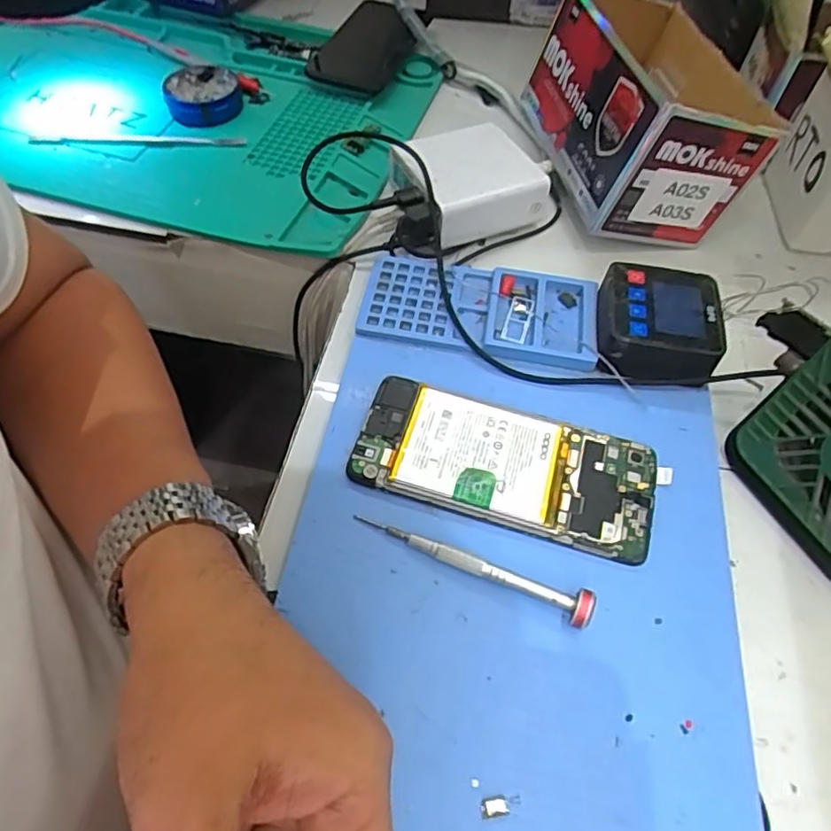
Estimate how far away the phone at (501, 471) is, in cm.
33.7
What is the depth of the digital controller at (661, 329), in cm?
38.6
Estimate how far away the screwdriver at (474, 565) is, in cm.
30.3
